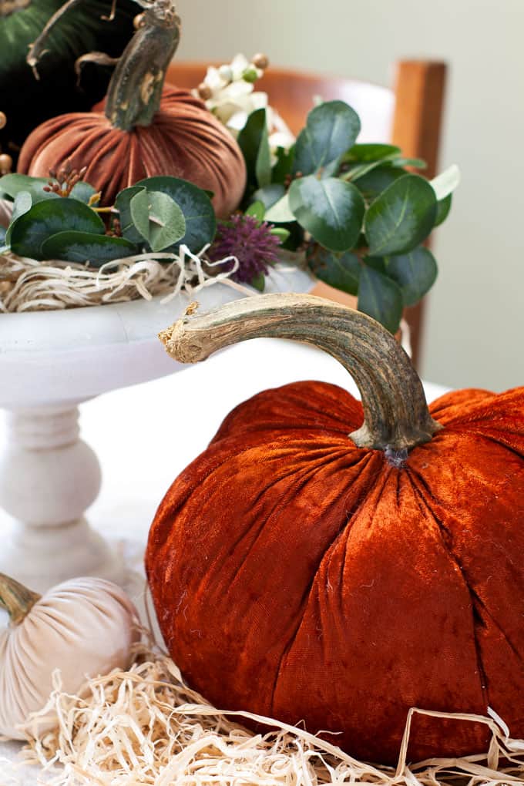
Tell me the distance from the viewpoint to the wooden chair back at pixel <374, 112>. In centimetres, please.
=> Approx. 146.9 cm.
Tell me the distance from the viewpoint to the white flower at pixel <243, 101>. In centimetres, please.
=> Approx. 98.9 cm.
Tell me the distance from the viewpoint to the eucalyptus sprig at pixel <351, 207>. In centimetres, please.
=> Approx. 86.3 cm.
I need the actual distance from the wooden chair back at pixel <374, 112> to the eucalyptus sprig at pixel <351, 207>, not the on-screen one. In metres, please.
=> Approx. 0.632 m.
